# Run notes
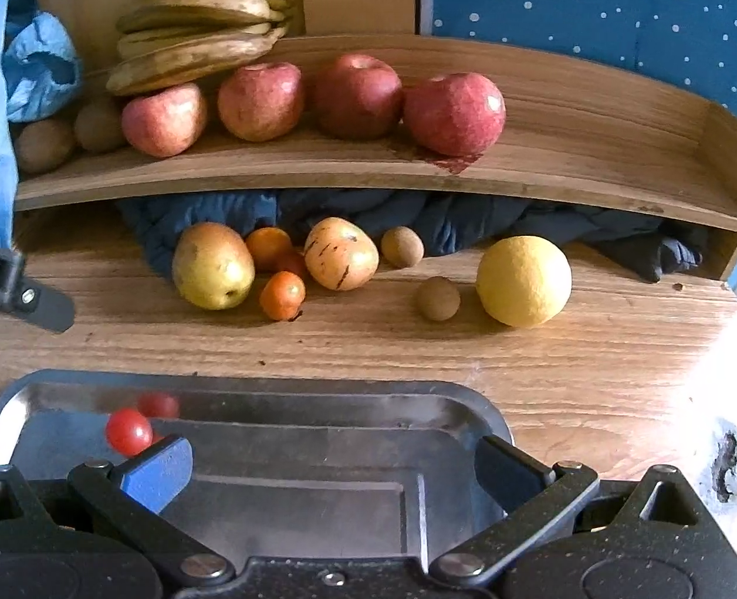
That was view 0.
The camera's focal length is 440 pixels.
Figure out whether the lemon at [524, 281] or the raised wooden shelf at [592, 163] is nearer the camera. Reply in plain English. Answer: Of the raised wooden shelf at [592, 163] and the lemon at [524, 281], nearest the camera position is the lemon.
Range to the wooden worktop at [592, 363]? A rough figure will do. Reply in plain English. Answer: The wooden worktop at [592, 363] is at a depth of 0.25 m.
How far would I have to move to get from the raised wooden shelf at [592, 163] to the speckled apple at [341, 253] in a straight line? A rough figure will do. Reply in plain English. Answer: Going straight from the raised wooden shelf at [592, 163] to the speckled apple at [341, 253] covers 0.21 m.
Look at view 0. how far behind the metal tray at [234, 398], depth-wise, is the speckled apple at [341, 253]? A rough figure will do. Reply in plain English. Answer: The additional distance from the camera to the speckled apple at [341, 253], beyond the metal tray at [234, 398], is 0.05 m.
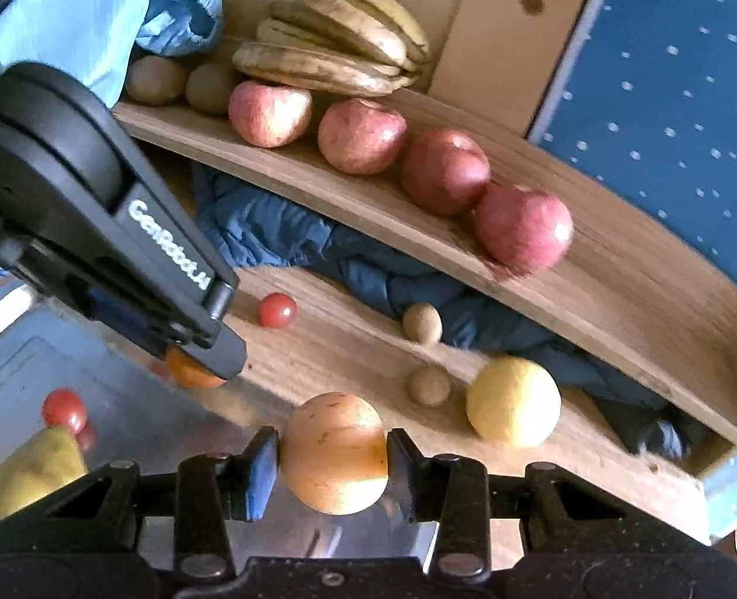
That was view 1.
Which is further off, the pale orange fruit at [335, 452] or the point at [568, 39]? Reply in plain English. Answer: Comparing how far the pale orange fruit at [335, 452] and the point at [568, 39] are from the camera, the farther is the point at [568, 39].
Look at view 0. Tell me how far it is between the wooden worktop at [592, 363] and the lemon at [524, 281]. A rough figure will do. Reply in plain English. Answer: The real-world distance between the wooden worktop at [592, 363] and the lemon at [524, 281] is approximately 0.07 m.
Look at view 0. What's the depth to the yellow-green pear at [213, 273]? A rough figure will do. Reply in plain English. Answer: Looking through the camera, the yellow-green pear at [213, 273] is about 0.24 m away.
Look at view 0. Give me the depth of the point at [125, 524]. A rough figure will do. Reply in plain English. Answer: From the lens, the point at [125, 524] is about 0.06 m away.
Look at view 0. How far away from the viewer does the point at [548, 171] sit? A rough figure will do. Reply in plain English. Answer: The range from the camera to the point at [548, 171] is 0.28 m.
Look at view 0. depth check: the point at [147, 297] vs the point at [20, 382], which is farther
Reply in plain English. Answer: Checking the point at [147, 297] against the point at [20, 382], the farther from the camera turns out to be the point at [147, 297].
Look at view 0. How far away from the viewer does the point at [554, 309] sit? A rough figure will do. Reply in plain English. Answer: The estimated depth of the point at [554, 309] from the camera is 0.24 m.
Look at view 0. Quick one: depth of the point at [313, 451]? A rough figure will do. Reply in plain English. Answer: The estimated depth of the point at [313, 451] from the camera is 0.20 m.
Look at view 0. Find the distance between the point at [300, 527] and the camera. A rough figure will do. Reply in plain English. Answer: Judging by eye, the point at [300, 527] is 0.18 m from the camera.
